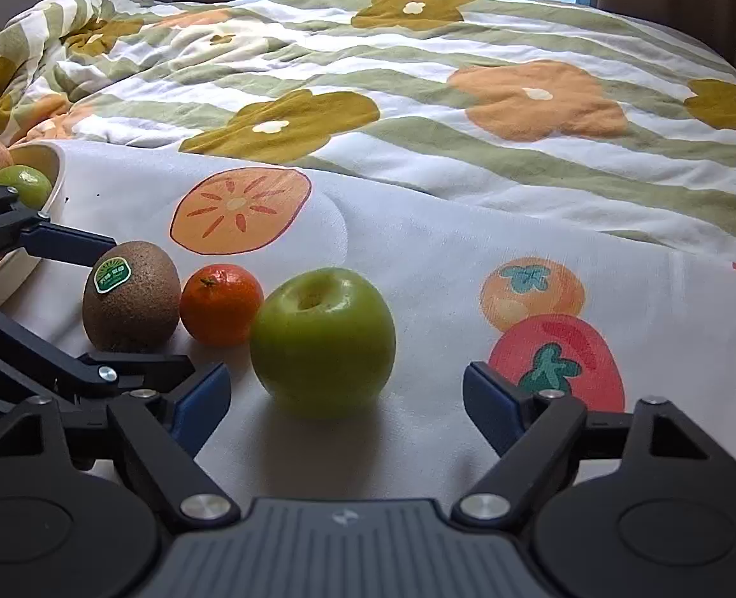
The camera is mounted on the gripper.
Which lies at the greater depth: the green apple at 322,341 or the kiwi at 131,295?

kiwi

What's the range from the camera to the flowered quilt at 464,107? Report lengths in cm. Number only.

64.4

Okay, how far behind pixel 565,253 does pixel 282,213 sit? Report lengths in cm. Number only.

3.8

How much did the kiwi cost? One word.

Unknown

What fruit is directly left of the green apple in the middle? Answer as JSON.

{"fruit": "mandarin"}

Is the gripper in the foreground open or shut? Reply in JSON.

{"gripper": "open"}

